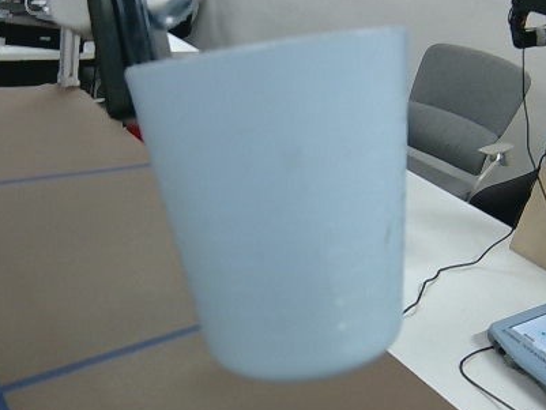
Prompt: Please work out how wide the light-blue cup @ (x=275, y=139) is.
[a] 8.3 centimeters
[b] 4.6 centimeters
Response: [a]

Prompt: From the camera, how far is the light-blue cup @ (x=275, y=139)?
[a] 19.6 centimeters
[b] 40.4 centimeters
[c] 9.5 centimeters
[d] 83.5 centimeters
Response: [a]

